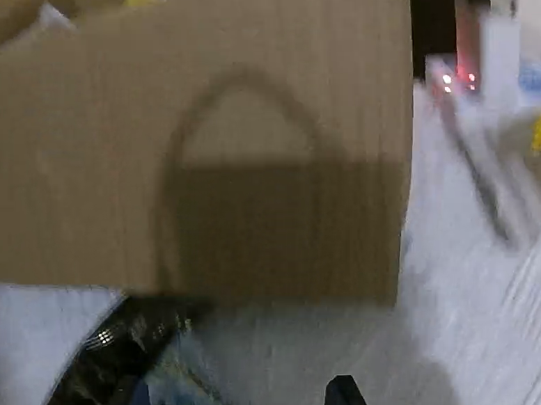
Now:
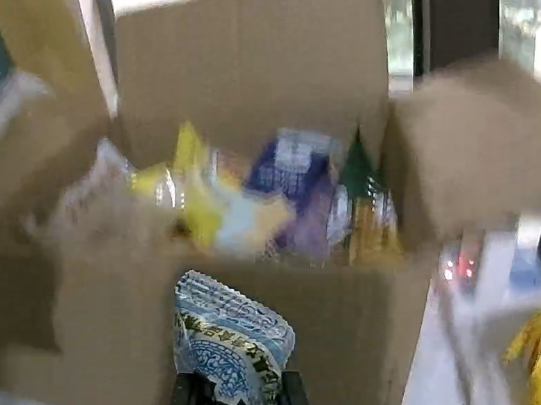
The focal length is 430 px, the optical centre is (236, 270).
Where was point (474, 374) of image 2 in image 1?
[496, 184]
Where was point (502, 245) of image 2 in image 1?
[502, 29]
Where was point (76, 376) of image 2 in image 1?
[0, 219]
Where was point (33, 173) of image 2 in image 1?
out of view
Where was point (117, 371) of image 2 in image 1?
[37, 196]
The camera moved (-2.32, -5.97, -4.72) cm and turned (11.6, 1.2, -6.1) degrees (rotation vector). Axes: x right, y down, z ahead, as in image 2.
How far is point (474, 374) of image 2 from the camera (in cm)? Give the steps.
In image 1: (496, 184)
Lens distortion: too large to triangulate
Depth ≈ 23.7 cm
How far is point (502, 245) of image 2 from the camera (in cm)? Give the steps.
In image 1: (502, 29)
Lens distortion: too large to triangulate
Depth ≈ 23.6 cm
